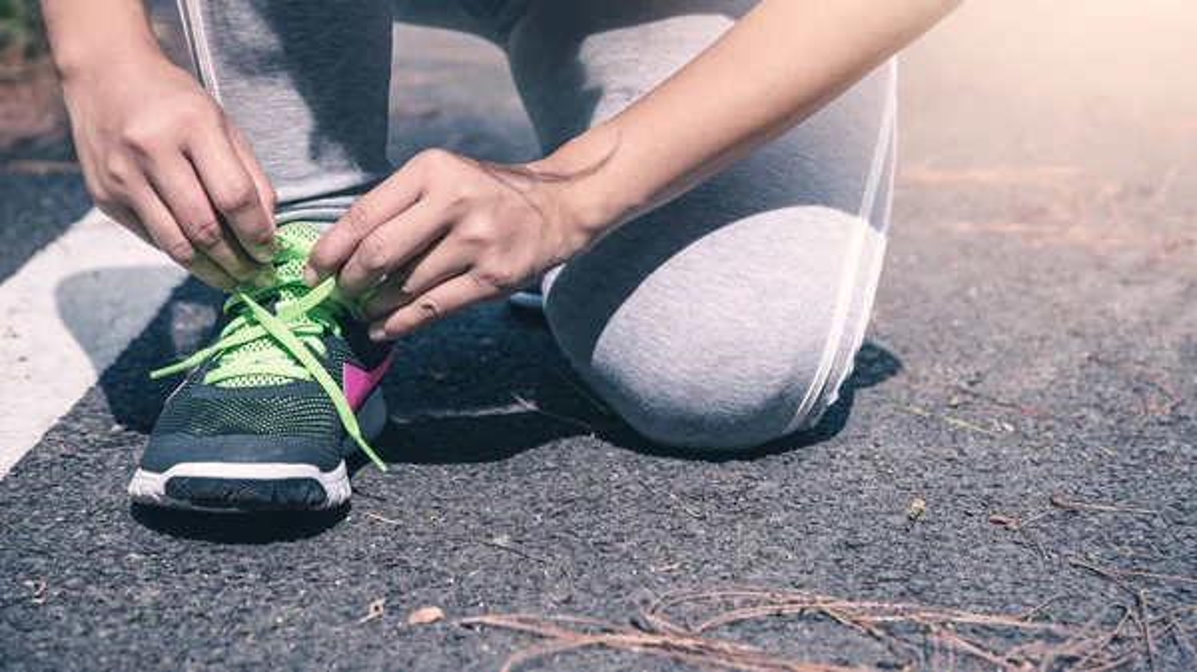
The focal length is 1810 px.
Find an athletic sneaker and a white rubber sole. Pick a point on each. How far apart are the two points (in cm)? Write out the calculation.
Athletic sneaker: at (270, 401), depth ≈ 82.4 cm
White rubber sole: at (264, 471), depth ≈ 78.5 cm
Offset across the image ≈ 2.9 cm
Depth offset = 82.4 - 78.5 = 3.9 cm
Distance = sqrt(offset across the image^2 + depth offset^2) = sqrt(2.9^2 + 3.9^2) = 4.9 cm
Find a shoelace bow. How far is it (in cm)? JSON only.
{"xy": [284, 339], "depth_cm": 84.2}
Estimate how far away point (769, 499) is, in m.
0.87
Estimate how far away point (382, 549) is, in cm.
81.2
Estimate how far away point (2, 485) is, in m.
0.86
